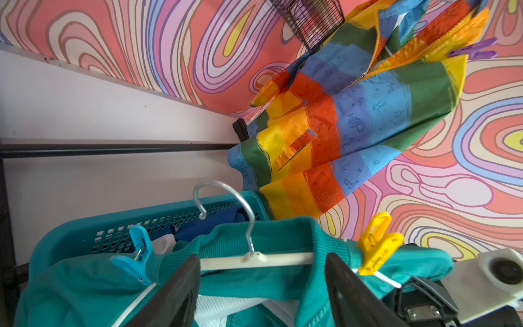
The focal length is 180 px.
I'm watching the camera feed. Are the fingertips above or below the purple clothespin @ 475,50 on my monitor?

below

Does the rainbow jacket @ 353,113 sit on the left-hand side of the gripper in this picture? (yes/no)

no

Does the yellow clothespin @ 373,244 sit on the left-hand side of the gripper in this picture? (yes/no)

no

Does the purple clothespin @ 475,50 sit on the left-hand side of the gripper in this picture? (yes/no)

no

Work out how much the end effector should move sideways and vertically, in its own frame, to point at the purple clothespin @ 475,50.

12.4 in to the right, then 4.0 in up

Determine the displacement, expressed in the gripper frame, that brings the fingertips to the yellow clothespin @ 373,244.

3.1 in to the right, then 0.8 in down, then 1.2 in forward

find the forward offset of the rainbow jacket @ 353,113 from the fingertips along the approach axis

10.7 in

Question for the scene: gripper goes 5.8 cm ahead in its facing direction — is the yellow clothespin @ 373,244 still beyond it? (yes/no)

no

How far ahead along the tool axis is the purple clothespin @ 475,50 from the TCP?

9.7 in

